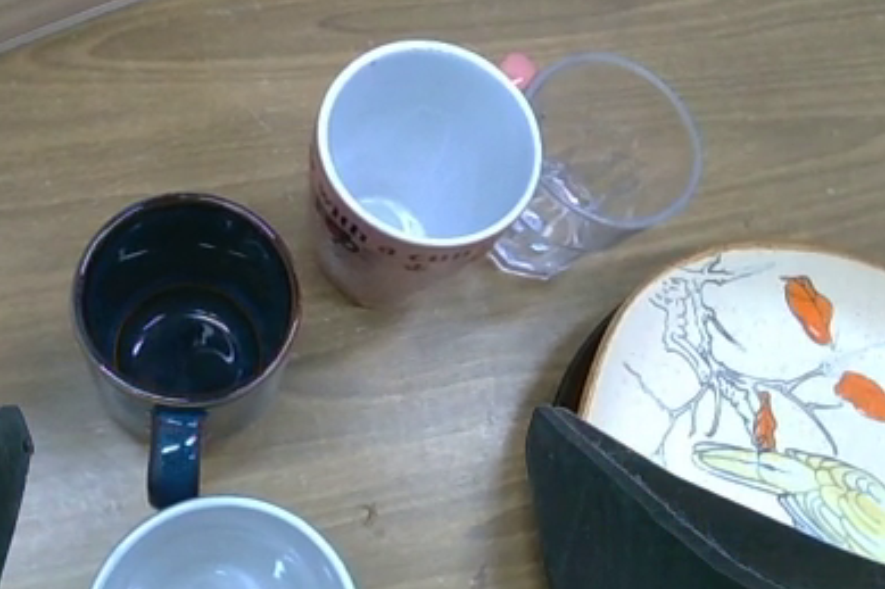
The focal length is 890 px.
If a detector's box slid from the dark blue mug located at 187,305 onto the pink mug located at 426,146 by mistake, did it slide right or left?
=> right
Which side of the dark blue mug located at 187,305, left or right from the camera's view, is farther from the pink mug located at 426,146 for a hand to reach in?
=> left
